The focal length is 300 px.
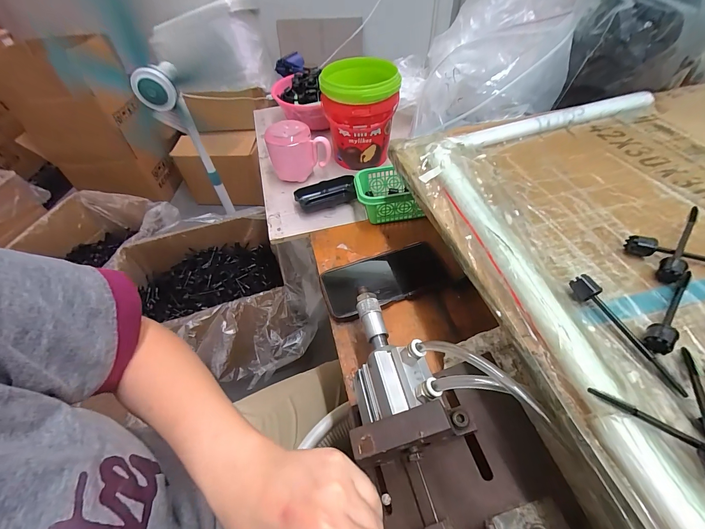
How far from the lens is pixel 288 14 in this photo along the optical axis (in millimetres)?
1453

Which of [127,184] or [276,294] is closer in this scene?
[276,294]

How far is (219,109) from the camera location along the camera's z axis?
1.125 metres

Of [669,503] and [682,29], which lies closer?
[669,503]

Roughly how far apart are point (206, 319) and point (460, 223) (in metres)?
0.619

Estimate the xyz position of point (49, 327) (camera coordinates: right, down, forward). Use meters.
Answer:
(-0.198, 0.041, 0.199)

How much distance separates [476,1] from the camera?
56.3cm

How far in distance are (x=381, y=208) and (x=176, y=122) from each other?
5.963ft

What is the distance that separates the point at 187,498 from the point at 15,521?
165mm

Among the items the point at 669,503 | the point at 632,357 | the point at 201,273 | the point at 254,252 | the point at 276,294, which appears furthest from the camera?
the point at 254,252

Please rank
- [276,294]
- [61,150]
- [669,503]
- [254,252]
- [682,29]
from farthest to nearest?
[61,150] → [254,252] → [276,294] → [682,29] → [669,503]

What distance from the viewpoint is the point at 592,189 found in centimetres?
30.8

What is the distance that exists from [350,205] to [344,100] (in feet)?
0.538

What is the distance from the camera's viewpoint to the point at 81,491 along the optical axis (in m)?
0.168

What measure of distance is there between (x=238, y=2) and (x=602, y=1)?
1.466 meters

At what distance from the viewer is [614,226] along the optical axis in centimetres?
27.5

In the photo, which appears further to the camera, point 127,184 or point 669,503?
point 127,184

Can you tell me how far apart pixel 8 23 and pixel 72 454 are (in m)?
2.638

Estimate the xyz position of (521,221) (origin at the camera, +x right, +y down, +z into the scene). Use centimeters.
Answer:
(15.9, -4.0, 28.5)

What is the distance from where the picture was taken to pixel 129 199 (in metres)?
1.040

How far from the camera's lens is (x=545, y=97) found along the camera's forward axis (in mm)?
448

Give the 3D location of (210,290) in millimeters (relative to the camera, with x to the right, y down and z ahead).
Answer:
(-398, 74, 854)

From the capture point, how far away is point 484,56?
53.5 centimetres
